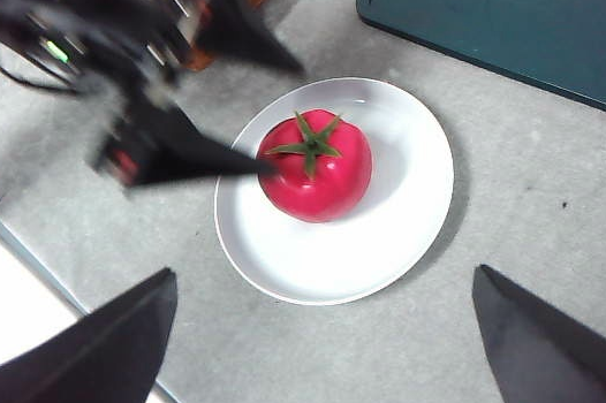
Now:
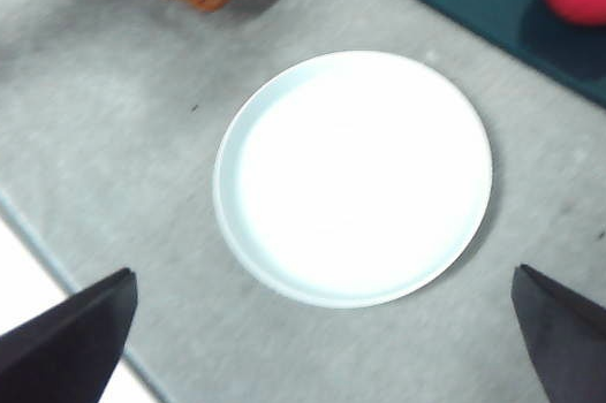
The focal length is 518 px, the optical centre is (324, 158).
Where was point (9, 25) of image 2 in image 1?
[33, 112]
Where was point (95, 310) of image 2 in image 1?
on the gripper
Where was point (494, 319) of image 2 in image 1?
hidden
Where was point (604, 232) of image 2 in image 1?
[566, 201]
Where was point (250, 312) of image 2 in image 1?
[258, 325]
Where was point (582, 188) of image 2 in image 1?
[541, 166]
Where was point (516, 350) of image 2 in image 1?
hidden
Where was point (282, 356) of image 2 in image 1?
[290, 360]
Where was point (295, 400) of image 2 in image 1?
[306, 398]
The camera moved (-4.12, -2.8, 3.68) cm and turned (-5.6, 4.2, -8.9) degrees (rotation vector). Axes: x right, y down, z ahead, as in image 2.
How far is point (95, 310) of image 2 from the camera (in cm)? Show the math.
Same point in image 1: it moves with the camera, so can't triangulate
Estimated depth ≈ 10.3 cm
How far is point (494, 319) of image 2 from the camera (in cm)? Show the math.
Same point in image 1: hidden, so can't triangulate
Estimated depth ≈ 31.1 cm
